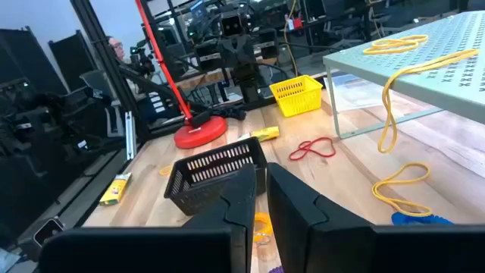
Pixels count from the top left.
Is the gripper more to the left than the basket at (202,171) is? No
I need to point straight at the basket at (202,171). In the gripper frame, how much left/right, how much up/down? Left: 81 millimetres, then down: 164 millimetres
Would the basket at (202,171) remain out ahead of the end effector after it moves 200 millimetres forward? Yes
